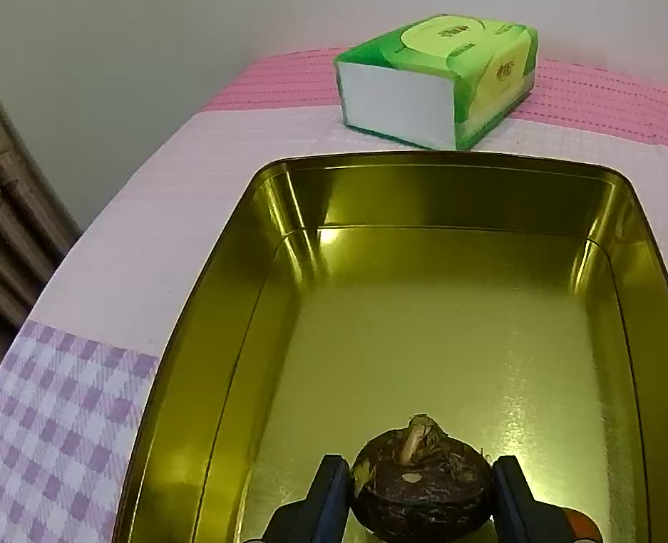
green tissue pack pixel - (x=442, y=78)
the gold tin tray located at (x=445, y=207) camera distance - 211 millimetres
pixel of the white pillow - No white pillow visible
